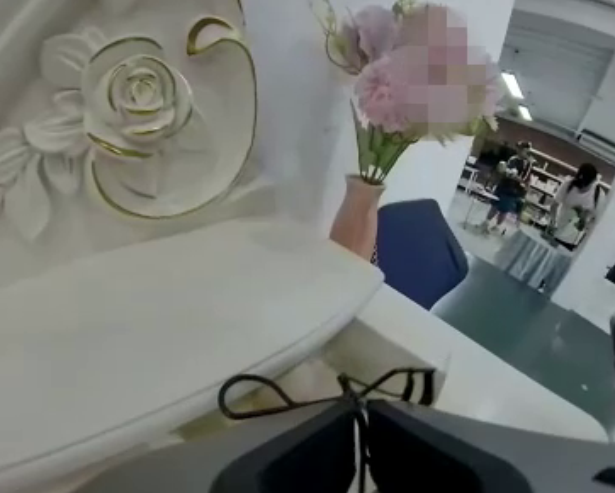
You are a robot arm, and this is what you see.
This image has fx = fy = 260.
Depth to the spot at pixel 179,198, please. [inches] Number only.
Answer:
7.1
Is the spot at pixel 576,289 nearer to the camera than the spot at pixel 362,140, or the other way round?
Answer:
spot at pixel 362,140
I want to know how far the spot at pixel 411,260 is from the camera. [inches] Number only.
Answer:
20.4
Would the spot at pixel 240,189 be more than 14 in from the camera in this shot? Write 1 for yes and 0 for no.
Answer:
0
